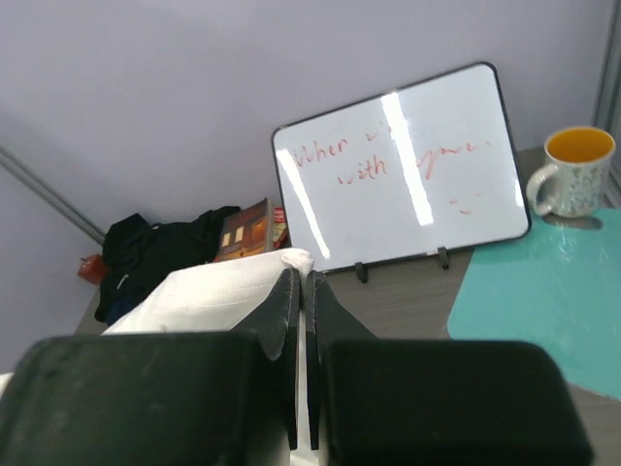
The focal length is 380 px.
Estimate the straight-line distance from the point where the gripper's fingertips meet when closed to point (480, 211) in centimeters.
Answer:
54.8

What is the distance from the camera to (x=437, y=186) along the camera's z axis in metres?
0.644

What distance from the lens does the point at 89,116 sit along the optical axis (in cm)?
76.5

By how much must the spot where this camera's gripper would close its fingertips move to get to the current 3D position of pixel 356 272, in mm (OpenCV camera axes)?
(83, 53, 535)

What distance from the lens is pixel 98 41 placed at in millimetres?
647

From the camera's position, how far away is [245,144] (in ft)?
2.601

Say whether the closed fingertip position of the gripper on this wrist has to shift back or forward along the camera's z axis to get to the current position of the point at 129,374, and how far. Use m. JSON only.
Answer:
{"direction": "back", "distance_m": 0.117}

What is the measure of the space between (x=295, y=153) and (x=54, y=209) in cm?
65.8

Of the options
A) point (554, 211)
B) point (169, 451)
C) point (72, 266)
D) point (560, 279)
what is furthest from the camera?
point (72, 266)

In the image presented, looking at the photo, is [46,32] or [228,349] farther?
[46,32]

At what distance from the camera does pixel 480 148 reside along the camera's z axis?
0.619m

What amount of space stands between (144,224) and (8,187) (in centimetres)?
29.7

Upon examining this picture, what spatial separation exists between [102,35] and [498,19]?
2.112ft

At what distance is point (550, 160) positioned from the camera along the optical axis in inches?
22.11

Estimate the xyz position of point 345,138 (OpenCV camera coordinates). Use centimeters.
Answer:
(6.3, -17.4, 70.1)

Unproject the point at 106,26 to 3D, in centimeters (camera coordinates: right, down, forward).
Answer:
(-34.3, -34.3, 62.6)

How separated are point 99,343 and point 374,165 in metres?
0.673

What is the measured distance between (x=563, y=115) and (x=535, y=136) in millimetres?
56

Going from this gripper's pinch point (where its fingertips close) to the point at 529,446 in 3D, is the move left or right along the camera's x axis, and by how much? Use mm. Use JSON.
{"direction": "right", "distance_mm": 20}

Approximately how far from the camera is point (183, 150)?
0.817 meters

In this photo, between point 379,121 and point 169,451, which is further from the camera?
point 379,121

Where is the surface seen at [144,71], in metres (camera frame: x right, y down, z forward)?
(-0.305, -0.292, 0.684)

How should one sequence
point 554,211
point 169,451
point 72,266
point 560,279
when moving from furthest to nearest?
point 72,266
point 554,211
point 560,279
point 169,451

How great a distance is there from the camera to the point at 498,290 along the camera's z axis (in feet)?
1.927

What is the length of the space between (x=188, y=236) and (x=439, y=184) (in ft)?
1.847

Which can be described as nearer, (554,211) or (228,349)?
(228,349)

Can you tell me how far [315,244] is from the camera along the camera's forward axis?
72.2 centimetres
